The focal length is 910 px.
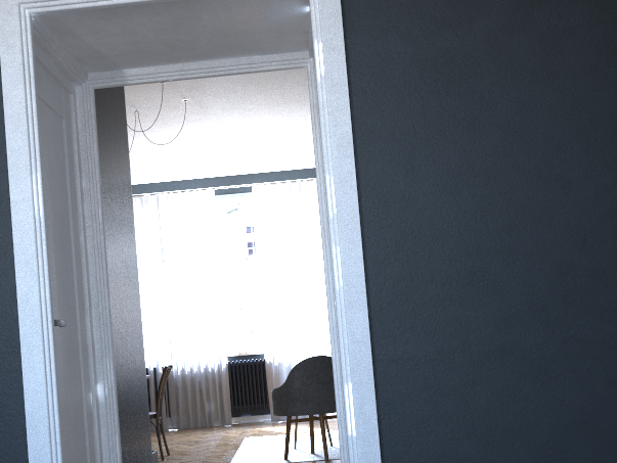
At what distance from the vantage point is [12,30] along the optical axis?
3.11 meters

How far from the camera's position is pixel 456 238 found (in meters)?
3.07

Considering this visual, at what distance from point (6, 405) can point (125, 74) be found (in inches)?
66.7

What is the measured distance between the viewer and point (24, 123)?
10.1 ft

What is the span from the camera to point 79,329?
3.76 meters

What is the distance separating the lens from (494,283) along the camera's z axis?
3049 mm

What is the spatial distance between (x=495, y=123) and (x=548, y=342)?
75cm

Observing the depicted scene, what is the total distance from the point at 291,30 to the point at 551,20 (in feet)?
3.59

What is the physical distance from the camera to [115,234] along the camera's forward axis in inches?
181

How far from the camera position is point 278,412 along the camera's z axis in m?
7.11

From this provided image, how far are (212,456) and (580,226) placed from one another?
5283mm

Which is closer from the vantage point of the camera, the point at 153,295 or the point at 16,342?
the point at 16,342

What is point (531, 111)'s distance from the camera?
3.11 m

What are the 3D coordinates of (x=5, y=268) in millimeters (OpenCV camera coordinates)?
(-1039, 125, 3051)

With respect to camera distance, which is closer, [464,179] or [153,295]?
[464,179]

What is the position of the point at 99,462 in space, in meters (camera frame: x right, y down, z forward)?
(-0.90, 1.00, 3.81)

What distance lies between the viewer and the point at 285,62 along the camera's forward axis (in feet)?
13.4

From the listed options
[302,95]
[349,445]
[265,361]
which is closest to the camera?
[349,445]

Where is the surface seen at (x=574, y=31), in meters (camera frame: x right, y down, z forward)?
(0.88, -0.66, 3.15)

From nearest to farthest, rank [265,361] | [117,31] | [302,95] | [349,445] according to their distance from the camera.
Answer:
1. [349,445]
2. [117,31]
3. [302,95]
4. [265,361]

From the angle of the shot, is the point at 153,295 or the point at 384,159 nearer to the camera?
the point at 384,159

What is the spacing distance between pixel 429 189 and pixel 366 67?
463 mm

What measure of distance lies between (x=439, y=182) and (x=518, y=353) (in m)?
0.62
